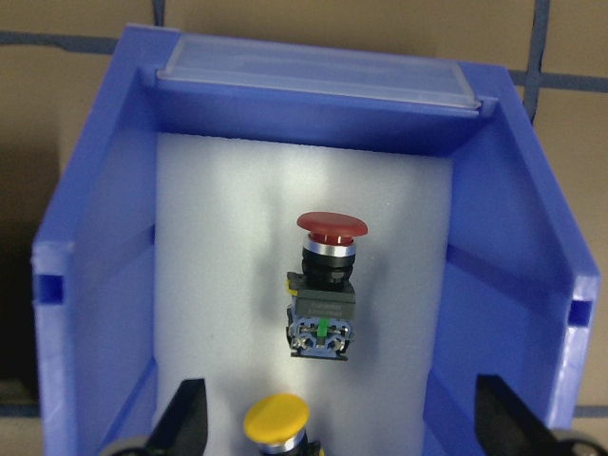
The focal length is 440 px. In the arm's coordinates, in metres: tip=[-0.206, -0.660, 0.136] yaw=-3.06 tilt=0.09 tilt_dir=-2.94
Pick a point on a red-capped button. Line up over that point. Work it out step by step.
Red-capped button: at (332, 228)
Where the gripper would land: (316, 323)
Offset right in the picture ≈ 0.008 m
Offset up in the picture ≈ 0.051 m
Picture right, in the arm's axes = (cos(yaw), sin(yaw)) = (cos(-3.06), sin(-3.06)) = (-0.997, -0.082)
Picture up, in the arm's axes = (-sin(yaw), cos(yaw)) = (0.082, -0.997)
Move = offset right · picture right + offset up · picture up = 0.008 · (-0.997, -0.082) + 0.051 · (0.082, -0.997) = (-0.004, -0.052) m
Goal = tip + move = (-0.206, -0.660) + (-0.004, -0.052) = (-0.210, -0.712) m
Length of the move = √((-0.004)² + (-0.052)²) = 0.052 m
Lined up before moving (within 0.02 m)? 0.052 ≥ 0.02, so no
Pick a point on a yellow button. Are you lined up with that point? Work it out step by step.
Yellow button: at (279, 415)
Where the gripper would land: (316, 323)
Offset right in the picture ≈ -0.021 m
Offset up in the picture ≈ -0.060 m
Picture right, in the arm's axes = (cos(yaw), sin(yaw)) = (cos(-3.06), sin(-3.06)) = (-0.997, -0.082)
Picture up, in the arm's axes = (-sin(yaw), cos(yaw)) = (0.082, -0.997)
Move = offset right · picture right + offset up · picture up = -0.021 · (-0.997, -0.082) + (-0.060) · (0.082, -0.997) = (0.016, 0.062) m
Goal = tip + move = (-0.206, -0.660) + (0.016, 0.062) = (-0.190, -0.598) m
Length of the move = √(0.016² + 0.062²) = 0.064 m
Lined up (within 0.02 m)? 0.064 ≥ 0.02, so no
